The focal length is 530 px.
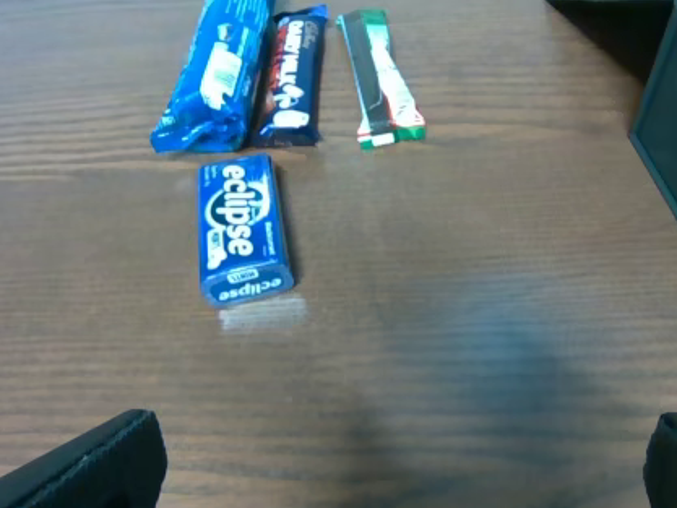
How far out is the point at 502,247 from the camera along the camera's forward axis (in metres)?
0.25

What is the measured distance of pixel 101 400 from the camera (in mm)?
236

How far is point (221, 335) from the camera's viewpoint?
0.810 ft

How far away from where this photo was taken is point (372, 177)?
0.29m

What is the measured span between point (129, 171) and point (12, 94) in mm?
136

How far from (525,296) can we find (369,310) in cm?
7.2

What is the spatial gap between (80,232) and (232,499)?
17.2cm

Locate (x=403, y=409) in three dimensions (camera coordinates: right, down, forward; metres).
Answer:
(0.027, 0.063, 0.212)

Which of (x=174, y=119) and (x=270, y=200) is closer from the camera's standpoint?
(x=270, y=200)

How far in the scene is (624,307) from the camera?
0.22 metres

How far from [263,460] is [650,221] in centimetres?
21.3

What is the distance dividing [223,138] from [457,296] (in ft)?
0.54

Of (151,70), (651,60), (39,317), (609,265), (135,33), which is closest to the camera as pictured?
(609,265)

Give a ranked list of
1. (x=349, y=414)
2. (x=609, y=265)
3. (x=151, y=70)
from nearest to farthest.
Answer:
(x=349, y=414), (x=609, y=265), (x=151, y=70)

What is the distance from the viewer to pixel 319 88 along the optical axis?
349 mm

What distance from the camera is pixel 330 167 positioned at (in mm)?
303

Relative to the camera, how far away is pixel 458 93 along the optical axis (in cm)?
32.9

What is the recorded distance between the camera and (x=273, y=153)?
1.036ft

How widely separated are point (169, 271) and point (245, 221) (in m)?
0.05

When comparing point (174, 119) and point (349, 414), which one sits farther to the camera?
point (174, 119)

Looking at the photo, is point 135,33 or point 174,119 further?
point 135,33

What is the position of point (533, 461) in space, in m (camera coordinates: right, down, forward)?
(0.074, 0.079, 0.192)

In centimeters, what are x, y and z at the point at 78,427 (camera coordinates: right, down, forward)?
(-10.6, 7.2, 23.0)
